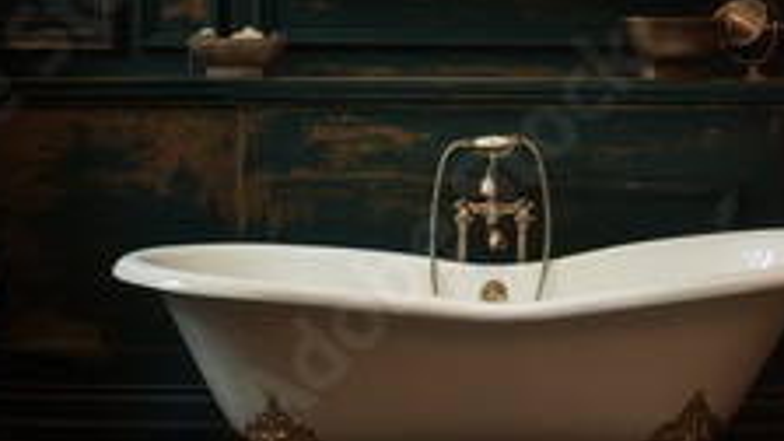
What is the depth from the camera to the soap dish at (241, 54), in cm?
380.7
